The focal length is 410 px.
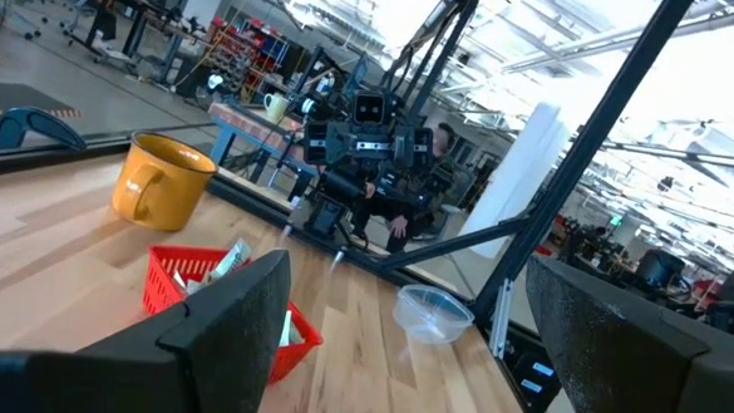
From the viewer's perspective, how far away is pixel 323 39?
4491mm

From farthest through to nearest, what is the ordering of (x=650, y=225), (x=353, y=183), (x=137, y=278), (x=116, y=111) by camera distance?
(x=650, y=225), (x=116, y=111), (x=353, y=183), (x=137, y=278)

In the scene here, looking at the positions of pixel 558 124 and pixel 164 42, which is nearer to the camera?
pixel 558 124

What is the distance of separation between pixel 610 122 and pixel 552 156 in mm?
3349

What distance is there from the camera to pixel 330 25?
175.08 inches

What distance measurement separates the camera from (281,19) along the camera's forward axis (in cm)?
449.3

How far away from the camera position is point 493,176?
12.713 feet

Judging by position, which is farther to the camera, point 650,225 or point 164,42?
point 164,42

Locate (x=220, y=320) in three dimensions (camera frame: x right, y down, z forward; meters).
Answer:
(-0.026, 0.020, 0.073)

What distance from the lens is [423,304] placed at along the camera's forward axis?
2.347ft

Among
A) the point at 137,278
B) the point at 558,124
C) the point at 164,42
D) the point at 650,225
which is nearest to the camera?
the point at 137,278

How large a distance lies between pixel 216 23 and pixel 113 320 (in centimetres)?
489.1

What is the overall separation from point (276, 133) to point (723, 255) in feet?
14.792

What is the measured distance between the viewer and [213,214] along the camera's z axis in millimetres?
660

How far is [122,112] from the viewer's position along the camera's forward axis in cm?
354.3

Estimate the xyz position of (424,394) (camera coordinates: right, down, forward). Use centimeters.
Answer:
(7.0, 22.6, 48.5)

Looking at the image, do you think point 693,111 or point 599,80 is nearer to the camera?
point 693,111

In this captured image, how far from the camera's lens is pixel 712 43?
300.3 cm

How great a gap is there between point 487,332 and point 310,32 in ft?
14.316

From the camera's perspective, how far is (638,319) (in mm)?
71

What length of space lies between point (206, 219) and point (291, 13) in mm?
4448

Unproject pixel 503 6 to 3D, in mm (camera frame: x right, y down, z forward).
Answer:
(1474, -2146, 4298)

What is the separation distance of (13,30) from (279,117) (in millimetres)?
3487
